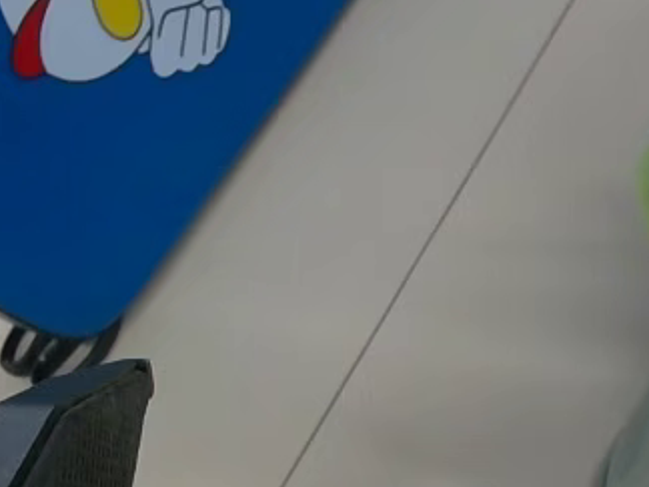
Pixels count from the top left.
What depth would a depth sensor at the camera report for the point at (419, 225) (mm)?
About 289mm from the camera.
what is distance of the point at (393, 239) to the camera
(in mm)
I'd estimate 291mm.
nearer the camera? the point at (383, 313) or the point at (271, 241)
The point at (383, 313) is closer.
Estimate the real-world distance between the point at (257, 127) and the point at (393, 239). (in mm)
98mm or so.
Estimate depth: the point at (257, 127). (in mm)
The point at (257, 127) sits about 355mm away.
